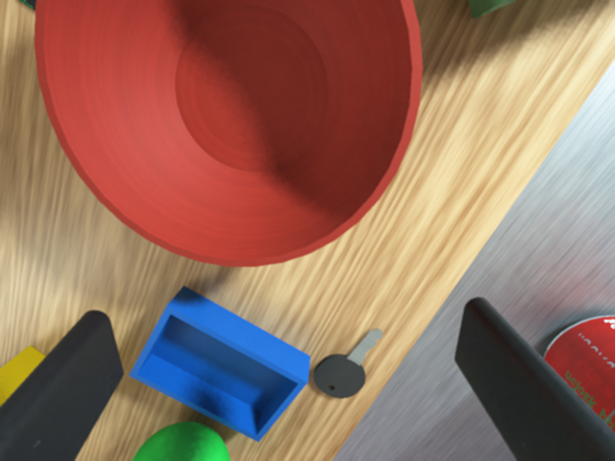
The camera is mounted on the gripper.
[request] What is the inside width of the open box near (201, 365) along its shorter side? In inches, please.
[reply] 1.8 inches
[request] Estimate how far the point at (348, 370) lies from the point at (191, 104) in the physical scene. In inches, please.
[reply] 6.0 inches
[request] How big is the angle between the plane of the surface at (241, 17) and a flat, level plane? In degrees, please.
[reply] 4°
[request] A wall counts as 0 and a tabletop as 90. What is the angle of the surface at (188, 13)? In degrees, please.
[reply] 52°
